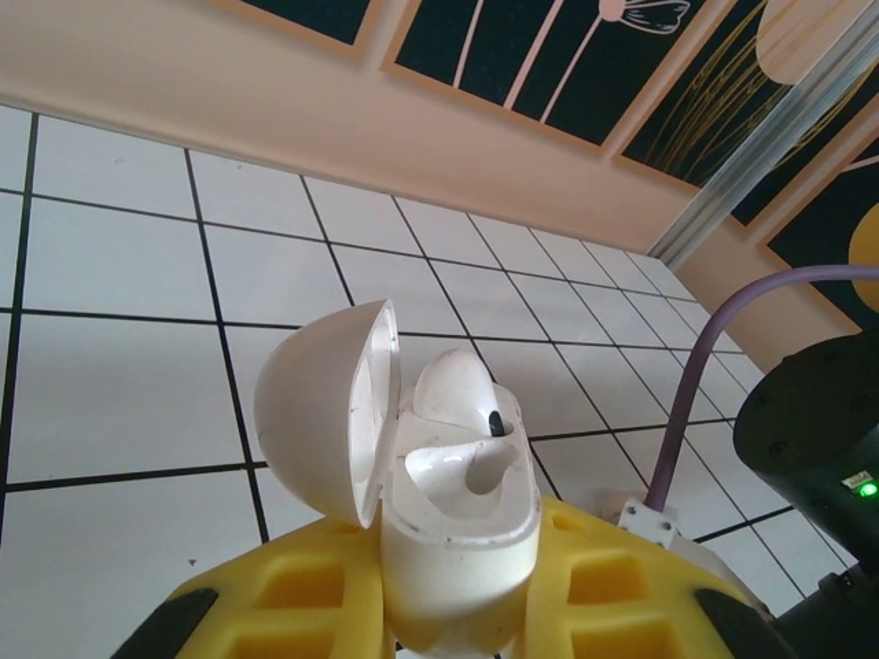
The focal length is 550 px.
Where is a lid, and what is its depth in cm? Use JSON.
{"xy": [327, 387], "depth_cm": 7.5}
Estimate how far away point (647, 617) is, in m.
0.060
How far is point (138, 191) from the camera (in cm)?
38.0
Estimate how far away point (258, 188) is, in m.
0.453
